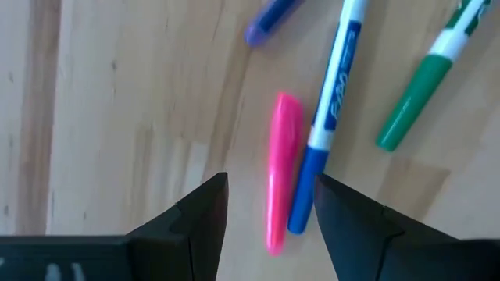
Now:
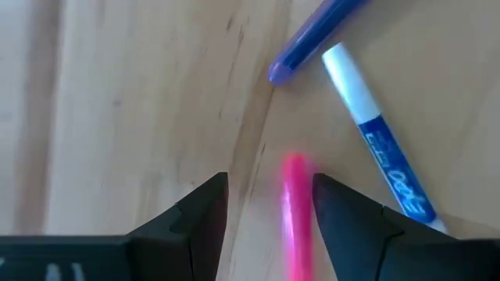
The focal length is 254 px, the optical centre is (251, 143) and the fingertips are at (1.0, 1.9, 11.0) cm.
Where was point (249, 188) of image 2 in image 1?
[232, 137]
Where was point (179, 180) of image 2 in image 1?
[169, 134]
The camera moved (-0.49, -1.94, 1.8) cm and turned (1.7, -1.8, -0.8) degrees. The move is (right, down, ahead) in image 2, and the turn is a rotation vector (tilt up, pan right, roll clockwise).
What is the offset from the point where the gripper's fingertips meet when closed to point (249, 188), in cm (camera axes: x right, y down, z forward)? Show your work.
Match in image 1: (232, 137)
Lens distortion: small
Without the rotation = (232, 137) rotated by (-1.7, 1.8, 0.8) degrees = (240, 144)
Shift in y = 144 − 188 = -44 px
Pixels from centre = 144 − 143 = 1 px
Depth = (focal length × move down − pixels from centre × move ahead) ÷ shift = (254 × (-1.94) − 1 × 1.8) ÷ (-44) = (-492.76 − 1.8) ÷ (-44) = -494.56 ÷ (-44) = 11.2 cm
Right of the camera = (x − centre x) × depth ÷ focal length = (249 − 251) × 11.2 ÷ 254 = -0.1 cm
Down from the camera = (y − centre y) × depth ÷ focal length = (188 − 143) × 11.2 ÷ 254 = 2.0 cm
From the fingertips = (right, down, depth) − fingertips = (-0.1, 2.0, 11.2) − (1.0, 1.9, 11.0) = (-1.1, 0.1, 0.2) cm
Between the fingers? yes
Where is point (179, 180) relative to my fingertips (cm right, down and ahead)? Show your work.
Match in image 1: (169, 134)
Lens distortion: small
Without the rotation = (169, 134) rotated by (-1.7, 1.8, 0.8) degrees = (178, 141)
Shift in y = 141 − 180 = -39 px
Pixels from centre = 141 − 143 = -2 px
Depth = (focal length × move down − pixels from centre × move ahead) ÷ shift = (254 × (-1.94) − (-2) × 1.8) ÷ (-39) = (-492.76 − (-3.6)) ÷ (-39) = -489.16 ÷ (-39) = 12.5 cm
Right of the camera = (x − centre x) × depth ÷ focal length = (179 − 251) × 12.5 ÷ 254 = -3.5 cm
Down from the camera = (y − centre y) × depth ÷ focal length = (180 − 143) × 12.5 ÷ 254 = 1.8 cm
From the fingertips = (right, down, depth) − fingertips = (-3.5, 1.8, 12.5) − (1.0, 1.9, 11.0) = (-4.5, -0.1, 1.5) cm
Between the fingers? maybe
